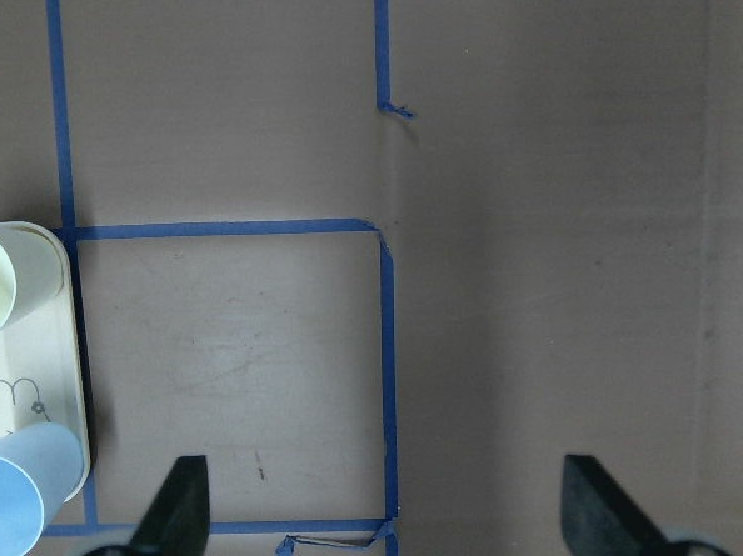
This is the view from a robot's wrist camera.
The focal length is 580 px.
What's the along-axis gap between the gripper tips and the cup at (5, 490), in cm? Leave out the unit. 25.4
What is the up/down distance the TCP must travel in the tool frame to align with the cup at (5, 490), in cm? down by 14.5
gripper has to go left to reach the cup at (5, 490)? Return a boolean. True
